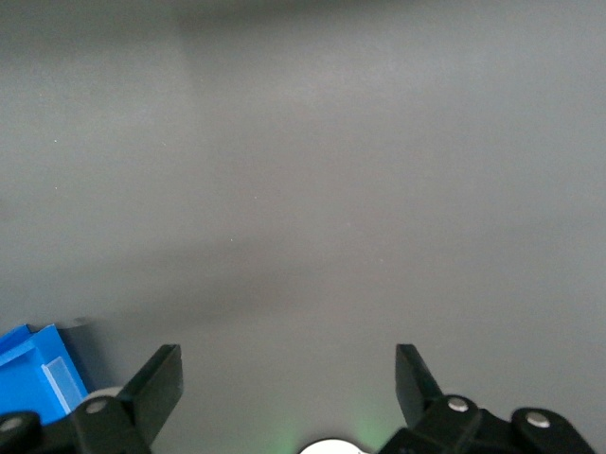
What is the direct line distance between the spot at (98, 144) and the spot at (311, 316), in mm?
The distance is about 431 millimetres.
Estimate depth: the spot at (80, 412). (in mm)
Depth: 103 millimetres.
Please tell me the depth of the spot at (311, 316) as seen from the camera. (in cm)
The spot at (311, 316) sits about 63.1 centimetres away.
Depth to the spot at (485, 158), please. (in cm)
Looks like 57.9 centimetres.
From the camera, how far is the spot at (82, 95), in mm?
Roughly 518 millimetres.
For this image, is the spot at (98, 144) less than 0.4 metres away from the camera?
no
